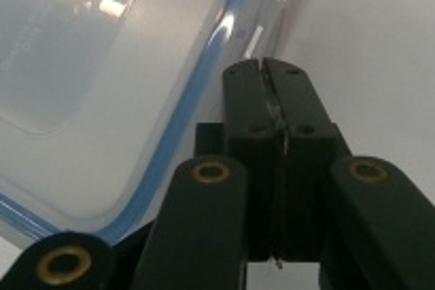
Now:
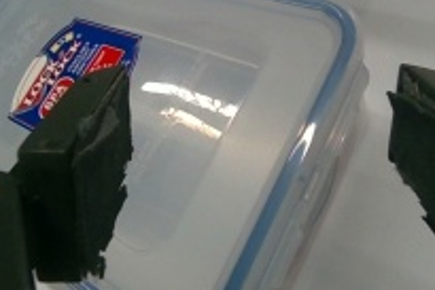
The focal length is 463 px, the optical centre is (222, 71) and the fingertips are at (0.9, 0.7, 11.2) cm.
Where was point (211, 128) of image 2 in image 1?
[111, 0]
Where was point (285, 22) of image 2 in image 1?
out of view
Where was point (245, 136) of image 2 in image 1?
[158, 3]
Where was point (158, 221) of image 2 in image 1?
[57, 100]
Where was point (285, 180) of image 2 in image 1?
[208, 60]
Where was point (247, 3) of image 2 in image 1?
out of view
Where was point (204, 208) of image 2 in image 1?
[114, 84]
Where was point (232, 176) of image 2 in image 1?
[143, 55]
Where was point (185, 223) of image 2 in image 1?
[92, 101]
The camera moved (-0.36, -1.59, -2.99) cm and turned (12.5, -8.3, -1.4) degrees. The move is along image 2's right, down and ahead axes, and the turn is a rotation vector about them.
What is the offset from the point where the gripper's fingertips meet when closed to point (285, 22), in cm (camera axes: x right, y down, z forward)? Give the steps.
Same point in image 1: out of view, so can't triangulate
Depth by eye: about 16.0 cm
Right of the camera = (x - centre x) * depth / focal length = (285 - 222) * 16.0 / 463 = 2.2 cm
Down from the camera = (y - centre y) * depth / focal length = (22 - 71) * 16.0 / 463 = -1.7 cm
Offset = (right, down, depth) - fingertips = (2.2, -1.7, 16.0) - (0.9, 0.7, 11.2) = (1.3, -2.4, 4.8) cm
Is that point where the fingertips would close? no
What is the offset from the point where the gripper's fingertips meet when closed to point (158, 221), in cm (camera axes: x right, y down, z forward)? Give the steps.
Same point in image 1: (57, 100)
Lens distortion: small
With the camera's turn undone = (57, 100) rotated by (-12.5, 8.3, 1.4) degrees = (123, 198)
Parallax in x = 123 - 158 = -35 px
Pixels from centre = 123 - 222 = -99 px
Depth = (focal length * move right - pixels from centre * move ahead) / parallax = (463 * (-0.36) - (-99) * (-2.99)) / (-35) = (-166.68 - 296.01) / (-35) = -462.69 / (-35) = 13.2 cm
Right of the camera = (x - centre x) * depth / focal length = (158 - 222) * 13.2 / 463 = -1.8 cm
Down from the camera = (y - centre y) * depth / focal length = (221 - 71) * 13.2 / 463 = 4.3 cm
Offset = (right, down, depth) - fingertips = (-1.8, 4.3, 13.2) - (0.9, 0.7, 11.2) = (-2.7, 3.6, 2.0) cm
Is that point where the fingertips would close? no
